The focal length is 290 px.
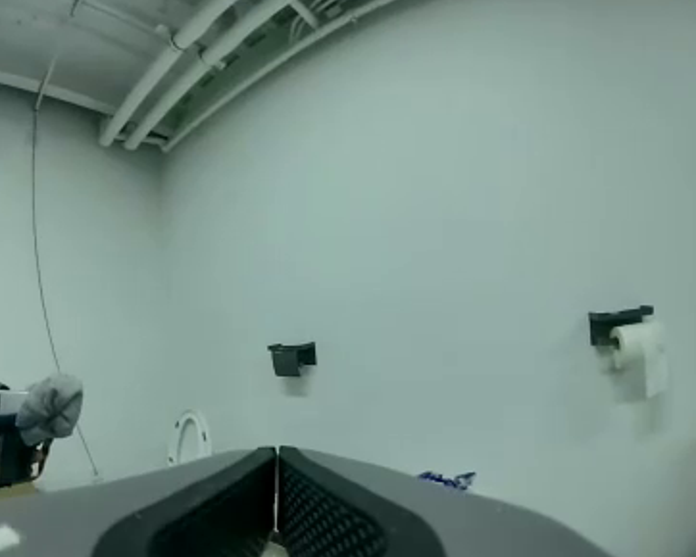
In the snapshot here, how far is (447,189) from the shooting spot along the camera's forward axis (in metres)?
1.02

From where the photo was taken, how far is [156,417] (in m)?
1.44

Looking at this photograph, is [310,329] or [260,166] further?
[260,166]

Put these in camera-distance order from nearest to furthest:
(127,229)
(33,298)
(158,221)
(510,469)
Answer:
(510,469), (33,298), (127,229), (158,221)

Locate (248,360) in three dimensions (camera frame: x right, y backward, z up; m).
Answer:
(-0.478, -1.327, -0.401)

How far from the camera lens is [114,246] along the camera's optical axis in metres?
1.44

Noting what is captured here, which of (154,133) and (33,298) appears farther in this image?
(154,133)

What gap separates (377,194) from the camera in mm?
1123

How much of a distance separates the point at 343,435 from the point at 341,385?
0.696 ft

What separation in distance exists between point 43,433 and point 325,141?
1335 millimetres

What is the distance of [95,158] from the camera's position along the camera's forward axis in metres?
1.40

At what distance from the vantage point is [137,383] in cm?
139.5

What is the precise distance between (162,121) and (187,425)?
82.17 inches

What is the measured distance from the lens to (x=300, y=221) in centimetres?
126.1

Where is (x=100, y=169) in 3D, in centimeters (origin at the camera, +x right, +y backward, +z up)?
(-156.0, -142.9, 76.7)

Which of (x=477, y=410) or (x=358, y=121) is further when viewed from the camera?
(x=358, y=121)

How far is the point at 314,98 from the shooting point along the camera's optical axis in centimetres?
128.5

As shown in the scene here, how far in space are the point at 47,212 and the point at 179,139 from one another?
0.98m

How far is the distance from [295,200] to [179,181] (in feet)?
3.33

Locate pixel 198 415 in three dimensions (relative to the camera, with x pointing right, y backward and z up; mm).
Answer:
(-647, -1088, -613)

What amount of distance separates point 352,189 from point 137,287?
1445 mm

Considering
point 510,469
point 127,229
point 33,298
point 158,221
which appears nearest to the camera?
point 510,469

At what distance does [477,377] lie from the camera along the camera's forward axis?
92.2 centimetres
